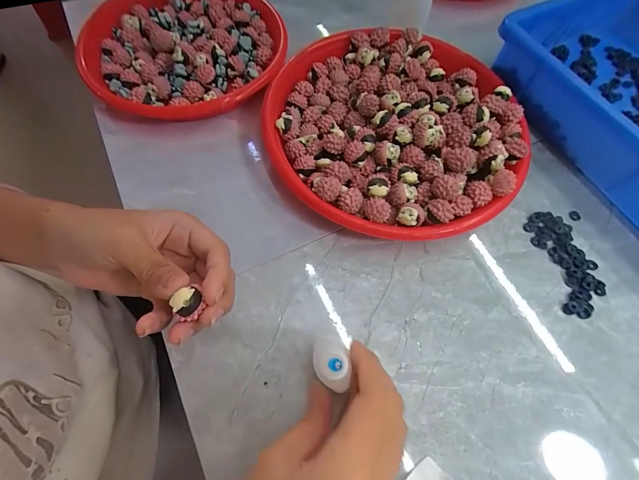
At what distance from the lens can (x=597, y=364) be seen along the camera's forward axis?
230 millimetres

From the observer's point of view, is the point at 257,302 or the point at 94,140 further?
the point at 94,140

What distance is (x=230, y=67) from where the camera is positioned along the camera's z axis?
304 millimetres

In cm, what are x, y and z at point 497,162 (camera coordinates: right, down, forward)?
(14.1, -6.1, 24.4)

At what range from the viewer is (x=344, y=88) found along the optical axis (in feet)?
0.990

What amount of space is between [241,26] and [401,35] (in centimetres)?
17.0

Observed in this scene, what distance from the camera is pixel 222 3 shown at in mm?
341

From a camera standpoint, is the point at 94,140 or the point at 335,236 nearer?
the point at 335,236

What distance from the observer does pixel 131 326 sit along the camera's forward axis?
34.7 cm

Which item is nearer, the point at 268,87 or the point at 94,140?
the point at 268,87

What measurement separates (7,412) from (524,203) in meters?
0.425

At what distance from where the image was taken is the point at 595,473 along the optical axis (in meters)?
0.202

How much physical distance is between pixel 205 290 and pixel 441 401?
0.176 metres

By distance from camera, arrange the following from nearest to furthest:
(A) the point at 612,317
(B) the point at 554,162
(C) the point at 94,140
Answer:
(A) the point at 612,317, (B) the point at 554,162, (C) the point at 94,140

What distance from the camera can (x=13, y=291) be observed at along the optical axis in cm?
23.6

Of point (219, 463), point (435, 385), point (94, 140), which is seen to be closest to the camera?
point (219, 463)

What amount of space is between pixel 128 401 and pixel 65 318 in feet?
0.354

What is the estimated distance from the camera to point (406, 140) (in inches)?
10.16

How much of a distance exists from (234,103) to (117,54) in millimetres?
130

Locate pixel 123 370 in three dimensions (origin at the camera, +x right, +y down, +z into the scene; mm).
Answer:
(-203, 136, 320)

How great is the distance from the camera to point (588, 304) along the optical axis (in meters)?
0.245

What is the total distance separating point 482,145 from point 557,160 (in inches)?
4.11

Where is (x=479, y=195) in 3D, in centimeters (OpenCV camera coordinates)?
(12.7, -3.5, 24.5)
